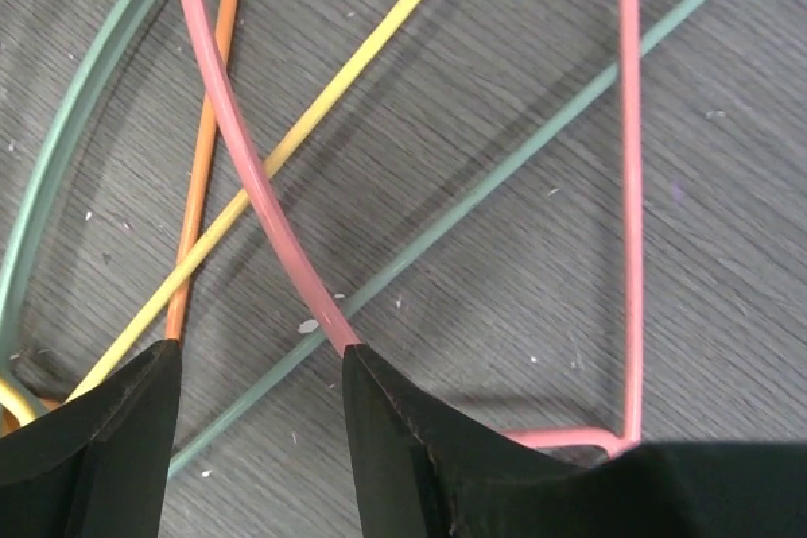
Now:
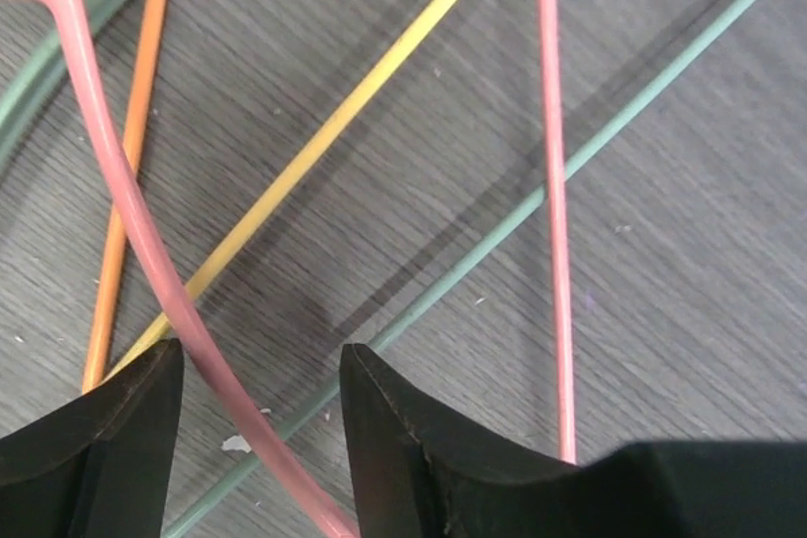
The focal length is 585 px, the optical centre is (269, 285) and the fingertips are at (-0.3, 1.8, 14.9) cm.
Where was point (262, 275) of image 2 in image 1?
[337, 168]
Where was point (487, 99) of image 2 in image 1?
out of view
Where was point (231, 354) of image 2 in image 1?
[308, 241]
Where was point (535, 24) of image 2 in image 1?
out of view
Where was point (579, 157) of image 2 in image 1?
[652, 35]
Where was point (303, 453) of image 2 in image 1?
[374, 338]
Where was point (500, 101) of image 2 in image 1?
out of view
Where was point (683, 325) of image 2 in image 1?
[793, 219]
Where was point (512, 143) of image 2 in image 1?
[587, 31]
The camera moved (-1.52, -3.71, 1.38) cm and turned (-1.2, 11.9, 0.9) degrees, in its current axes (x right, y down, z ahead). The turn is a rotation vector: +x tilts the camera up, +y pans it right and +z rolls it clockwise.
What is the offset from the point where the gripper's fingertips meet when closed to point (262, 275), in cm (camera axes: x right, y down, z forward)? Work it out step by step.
Match in image 1: (337, 168)
Lens distortion: small
Without the rotation = (337, 168) rotated by (1.2, -11.9, -0.9) degrees = (213, 155)
Disparity in y = 155 − 275 = -120 px
Pixels from centre = 155 − 285 = -130 px
Depth = (focal length × move down − pixels from centre × move ahead) ÷ disparity = (585 × (-3.71) − (-130) × 1.38) ÷ (-120) = (-2170.35 − (-179.4)) ÷ (-120) = -1990.95 ÷ (-120) = 16.6 cm
Right of the camera = (x − centre x) × depth ÷ focal length = (262 − 269) × 16.6 ÷ 585 = -0.2 cm
Down from the camera = (y − centre y) × depth ÷ focal length = (275 − 285) × 16.6 ÷ 585 = -0.3 cm
From the fingertips = (right, down, depth) − fingertips = (-0.2, -0.3, 16.6) − (-0.3, 1.8, 14.9) = (0.1, -2.1, 1.7) cm
Is that point where the fingertips would close? no
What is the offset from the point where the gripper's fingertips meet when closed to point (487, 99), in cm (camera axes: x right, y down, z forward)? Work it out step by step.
Match in image 1: out of view, so can't triangulate
Depth ≈ 16.2 cm
Right of the camera = (x − centre x) × depth ÷ focal length = (487 − 269) × 16.2 ÷ 585 = 6.0 cm
Down from the camera = (y − centre y) × depth ÷ focal length = (99 − 285) × 16.2 ÷ 585 = -5.2 cm
From the fingertips = (right, down, depth) − fingertips = (6.0, -5.2, 16.2) − (-0.3, 1.8, 14.9) = (6.3, -7.0, 1.3) cm
Is that point where the fingertips would close? no
